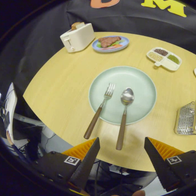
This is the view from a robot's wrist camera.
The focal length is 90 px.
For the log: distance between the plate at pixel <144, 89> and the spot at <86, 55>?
35.0 cm
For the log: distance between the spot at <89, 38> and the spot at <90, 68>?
27.9 cm
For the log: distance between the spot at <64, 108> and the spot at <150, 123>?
28.8 cm
